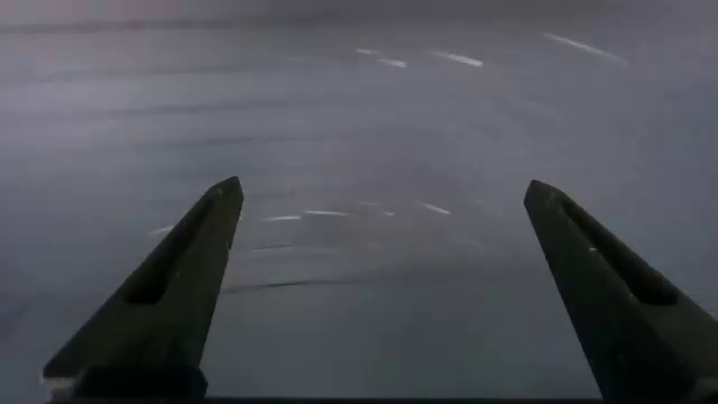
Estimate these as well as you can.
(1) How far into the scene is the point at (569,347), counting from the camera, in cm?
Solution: 30.9 centimetres
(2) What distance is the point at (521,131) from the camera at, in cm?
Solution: 30.2 centimetres
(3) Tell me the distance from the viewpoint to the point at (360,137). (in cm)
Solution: 28.3 centimetres
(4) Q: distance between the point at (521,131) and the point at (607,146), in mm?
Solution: 87 millimetres
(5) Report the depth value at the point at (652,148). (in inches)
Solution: 13.0 inches
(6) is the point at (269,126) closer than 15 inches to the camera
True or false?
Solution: true
